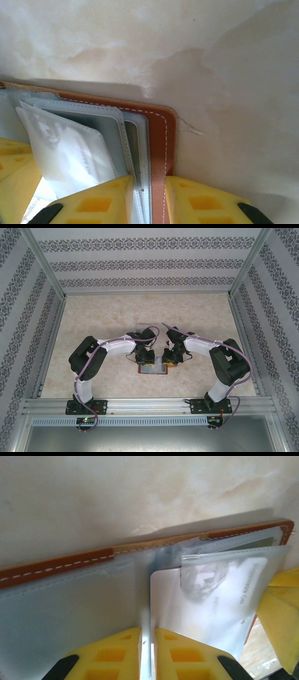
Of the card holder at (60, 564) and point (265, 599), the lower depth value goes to the card holder at (60, 564).
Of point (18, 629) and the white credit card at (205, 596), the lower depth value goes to point (18, 629).
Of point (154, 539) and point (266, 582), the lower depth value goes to point (154, 539).
